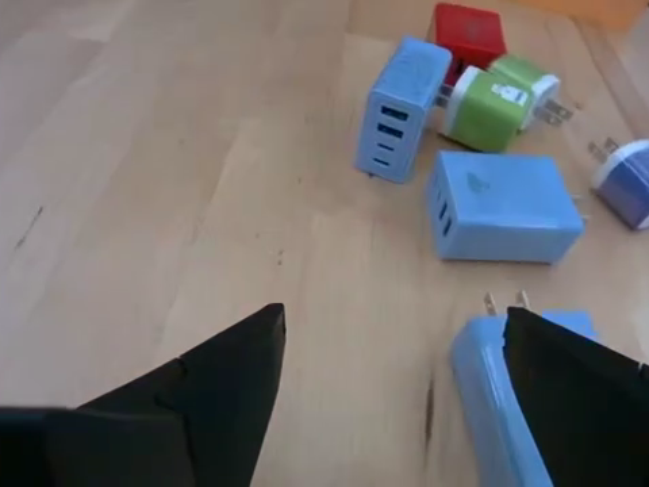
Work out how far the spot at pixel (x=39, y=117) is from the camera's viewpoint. Around 22.6 cm.
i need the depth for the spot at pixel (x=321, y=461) Around 13.8 cm.
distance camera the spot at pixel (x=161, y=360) Around 15.5 cm.
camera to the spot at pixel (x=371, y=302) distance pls Around 17.6 cm.
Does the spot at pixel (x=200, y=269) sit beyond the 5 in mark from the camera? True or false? True.
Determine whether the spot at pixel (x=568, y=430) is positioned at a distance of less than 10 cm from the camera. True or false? True.
